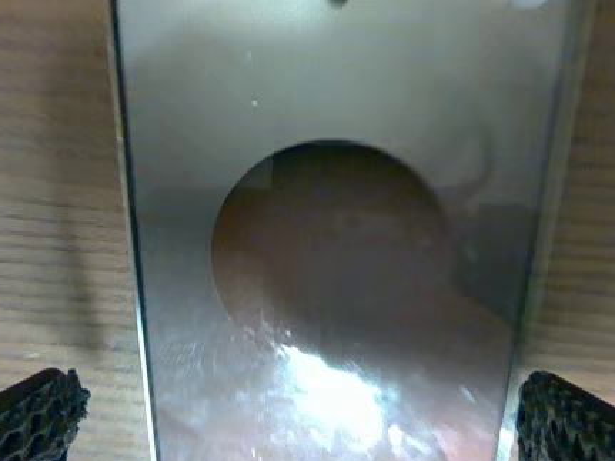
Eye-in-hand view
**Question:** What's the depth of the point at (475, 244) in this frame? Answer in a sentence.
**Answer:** Its depth is about 9.6cm.

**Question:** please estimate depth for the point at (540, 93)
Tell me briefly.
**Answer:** About 8.7cm.

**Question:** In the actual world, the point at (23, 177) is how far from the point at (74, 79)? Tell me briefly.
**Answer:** Approximately 2.3cm.

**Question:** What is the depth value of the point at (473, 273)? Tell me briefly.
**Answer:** Roughly 9.8cm from the viewpoint.

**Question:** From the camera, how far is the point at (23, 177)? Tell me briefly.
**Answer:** Maybe 9.2cm.

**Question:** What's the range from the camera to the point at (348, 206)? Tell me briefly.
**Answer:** 9.4cm.

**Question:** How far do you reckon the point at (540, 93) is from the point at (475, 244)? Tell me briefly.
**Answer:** Estimated: 3.1cm.

